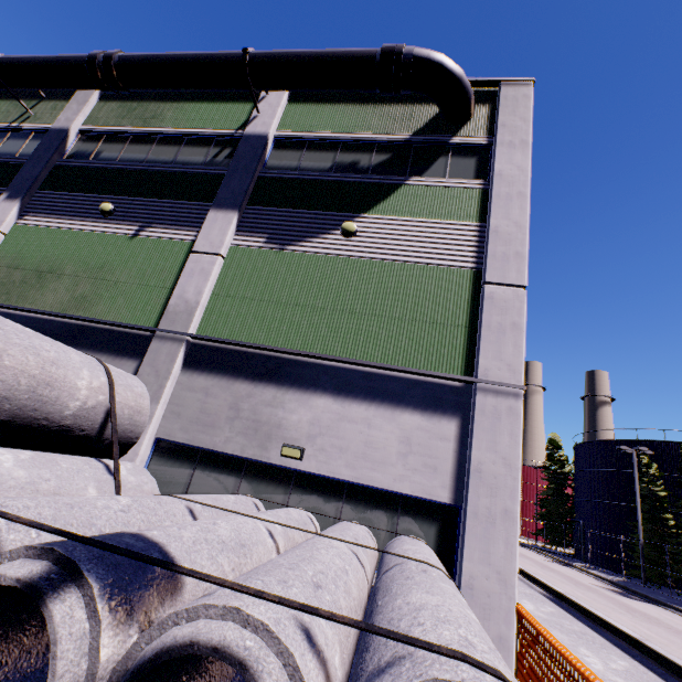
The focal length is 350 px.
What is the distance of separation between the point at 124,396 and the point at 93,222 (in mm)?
7669

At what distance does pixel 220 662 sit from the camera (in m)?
2.44

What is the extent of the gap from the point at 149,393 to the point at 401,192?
339 inches

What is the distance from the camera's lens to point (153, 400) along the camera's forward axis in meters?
8.50

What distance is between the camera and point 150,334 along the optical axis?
9.50 m

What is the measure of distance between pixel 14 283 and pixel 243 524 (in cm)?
1194

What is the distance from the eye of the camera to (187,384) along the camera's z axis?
877cm

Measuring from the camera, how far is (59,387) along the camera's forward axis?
5593 millimetres

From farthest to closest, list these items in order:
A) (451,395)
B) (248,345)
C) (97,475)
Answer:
(248,345) → (451,395) → (97,475)

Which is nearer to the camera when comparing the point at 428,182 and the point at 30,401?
the point at 30,401

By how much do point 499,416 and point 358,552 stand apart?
4370mm

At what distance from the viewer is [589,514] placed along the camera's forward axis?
1440 inches

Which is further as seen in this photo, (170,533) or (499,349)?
(499,349)

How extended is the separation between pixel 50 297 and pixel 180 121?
7607 mm

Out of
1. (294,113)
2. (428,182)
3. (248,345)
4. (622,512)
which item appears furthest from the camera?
(622,512)

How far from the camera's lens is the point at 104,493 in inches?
221

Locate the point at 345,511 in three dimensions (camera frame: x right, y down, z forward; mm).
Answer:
(114, 3518, 7257)

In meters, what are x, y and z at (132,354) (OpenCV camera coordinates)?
(-5.44, 0.37, 9.33)

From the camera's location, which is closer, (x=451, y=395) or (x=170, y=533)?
(x=170, y=533)

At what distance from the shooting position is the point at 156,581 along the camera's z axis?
7.28 feet

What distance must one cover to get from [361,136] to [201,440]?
1018 cm

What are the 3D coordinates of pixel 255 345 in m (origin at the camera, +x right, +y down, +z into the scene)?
(-2.07, 0.12, 8.62)

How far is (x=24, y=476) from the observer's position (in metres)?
4.57
